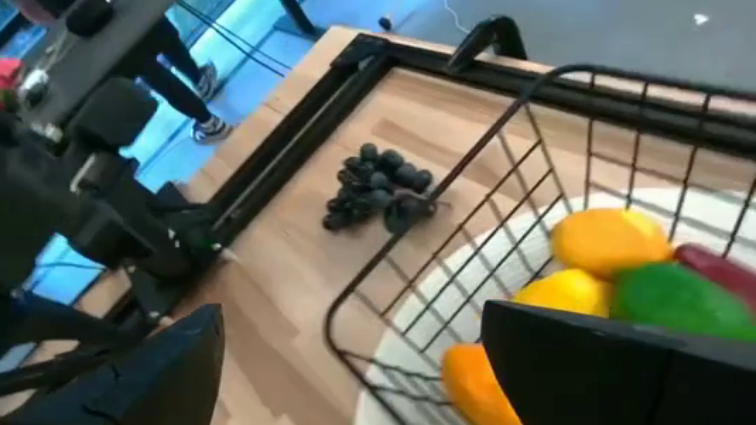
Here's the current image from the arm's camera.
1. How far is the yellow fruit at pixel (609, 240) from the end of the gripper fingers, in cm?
About 24.9 centimeters.
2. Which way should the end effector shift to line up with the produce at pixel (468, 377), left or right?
Should be right.
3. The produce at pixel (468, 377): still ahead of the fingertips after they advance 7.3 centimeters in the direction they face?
yes
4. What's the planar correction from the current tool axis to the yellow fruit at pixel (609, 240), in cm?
Move the gripper 17.4 centimeters to the right and 4.4 centimeters down.
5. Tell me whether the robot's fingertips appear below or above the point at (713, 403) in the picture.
The robot's fingertips appear above the point at (713, 403) in the picture.
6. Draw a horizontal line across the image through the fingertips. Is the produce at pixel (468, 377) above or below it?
The produce at pixel (468, 377) appears below the fingertips in the image.
